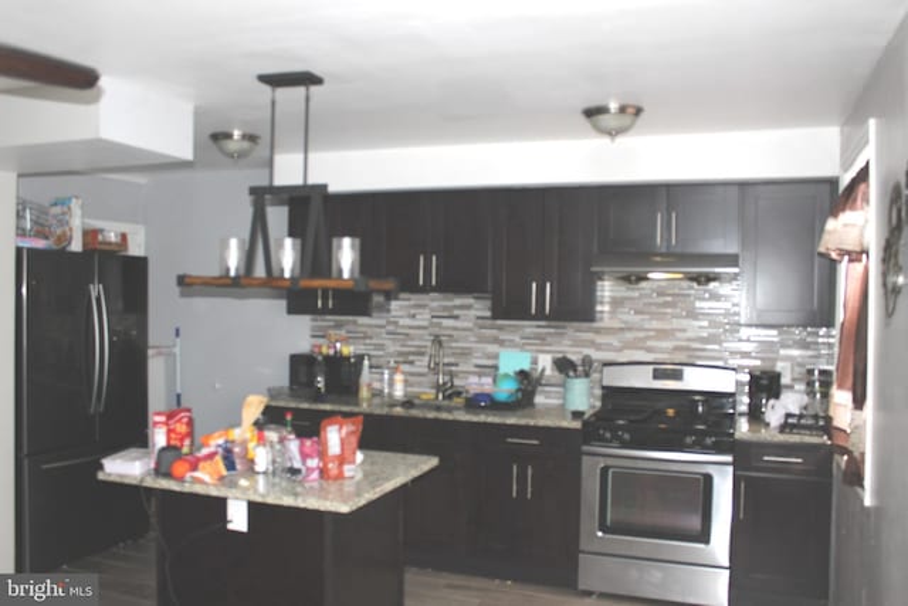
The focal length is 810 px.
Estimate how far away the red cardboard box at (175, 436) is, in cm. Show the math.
Endpoints: (154, 411), (154, 463)
Real size: about 20.4 cm
Apparent size = 463 - 411 = 52 px
Distance = focal length * real size / apparent size = 810 * 20.4 / 52 = 317.8 cm
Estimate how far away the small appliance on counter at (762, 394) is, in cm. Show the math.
Endpoints: (762, 369), (762, 421)
Real size: about 27.9 cm
Apparent size = 421 - 369 = 52 px
Distance = focal length * real size / apparent size = 810 * 27.9 / 52 = 434.6 cm
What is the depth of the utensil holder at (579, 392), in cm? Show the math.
Endpoints: (577, 377), (577, 411)
Real size: about 19.8 cm
Apparent size = 411 - 377 = 34 px
Distance = focal length * real size / apparent size = 810 * 19.8 / 34 = 471.7 cm
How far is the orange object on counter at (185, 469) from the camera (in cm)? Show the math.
Endpoints: (170, 476), (195, 456)
Real size: about 11.8 cm
Apparent size = sqrt((195 - 170)^2 + (476 - 456)^2) = 32 px
Distance = focal length * real size / apparent size = 810 * 11.8 / 32 = 298.7 cm
